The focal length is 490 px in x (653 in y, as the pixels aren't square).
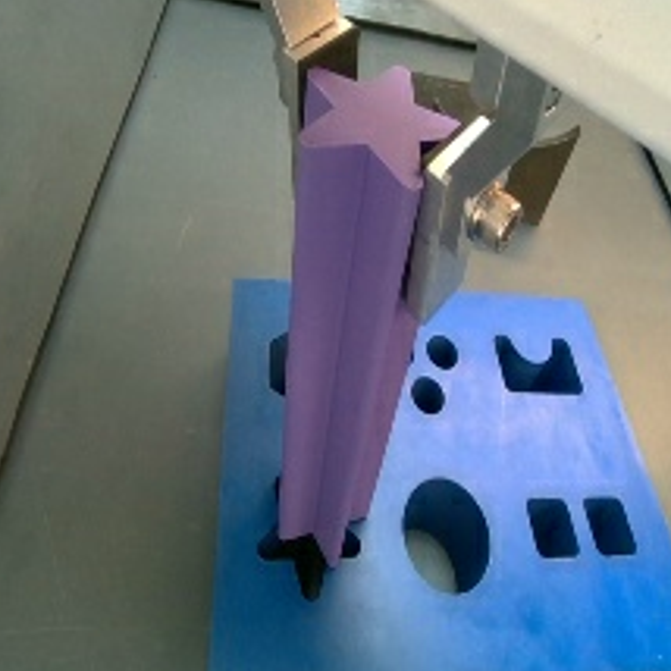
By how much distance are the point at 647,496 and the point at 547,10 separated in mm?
252

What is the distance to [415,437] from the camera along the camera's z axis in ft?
0.842

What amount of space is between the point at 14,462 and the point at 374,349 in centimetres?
23.5

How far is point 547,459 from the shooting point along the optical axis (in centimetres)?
26.2

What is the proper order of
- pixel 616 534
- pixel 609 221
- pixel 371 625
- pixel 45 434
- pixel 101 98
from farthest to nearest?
pixel 609 221 → pixel 101 98 → pixel 45 434 → pixel 616 534 → pixel 371 625

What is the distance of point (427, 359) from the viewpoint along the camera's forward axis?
282 mm

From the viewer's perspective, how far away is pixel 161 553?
0.261m

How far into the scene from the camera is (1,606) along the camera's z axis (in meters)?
0.240

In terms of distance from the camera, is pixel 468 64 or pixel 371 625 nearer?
pixel 371 625

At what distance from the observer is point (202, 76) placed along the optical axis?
0.474 metres

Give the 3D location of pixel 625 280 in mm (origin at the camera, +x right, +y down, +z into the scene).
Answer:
(250, -36, 417)

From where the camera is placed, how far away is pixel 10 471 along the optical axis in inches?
10.66

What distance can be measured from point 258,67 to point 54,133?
21.2 centimetres

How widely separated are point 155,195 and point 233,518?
0.783ft

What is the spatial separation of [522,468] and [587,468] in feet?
0.127

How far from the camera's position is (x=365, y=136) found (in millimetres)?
117

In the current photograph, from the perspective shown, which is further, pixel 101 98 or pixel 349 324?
pixel 101 98

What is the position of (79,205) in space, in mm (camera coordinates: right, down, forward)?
(-187, -71, 359)

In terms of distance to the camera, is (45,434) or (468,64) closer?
(45,434)

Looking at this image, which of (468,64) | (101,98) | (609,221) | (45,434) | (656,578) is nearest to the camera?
(656,578)

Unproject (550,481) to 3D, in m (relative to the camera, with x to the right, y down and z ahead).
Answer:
(0.113, 0.057, 0.255)

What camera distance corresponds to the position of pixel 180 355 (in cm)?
32.1

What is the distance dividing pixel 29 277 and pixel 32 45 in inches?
5.50
